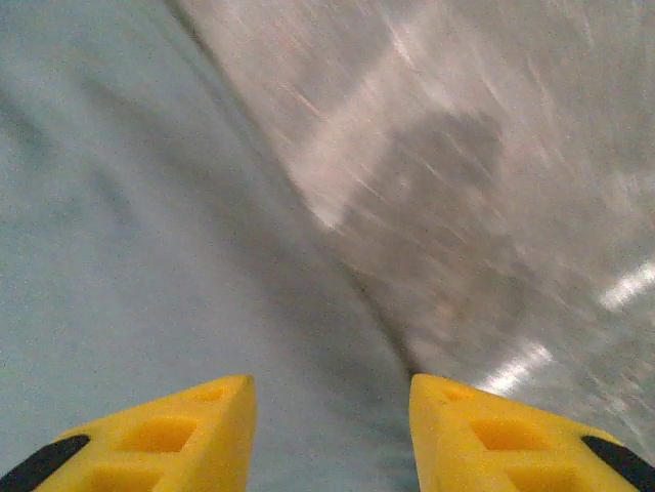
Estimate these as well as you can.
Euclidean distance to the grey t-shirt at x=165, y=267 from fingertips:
3.2 in
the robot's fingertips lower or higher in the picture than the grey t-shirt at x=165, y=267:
lower
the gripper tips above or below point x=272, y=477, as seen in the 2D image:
above
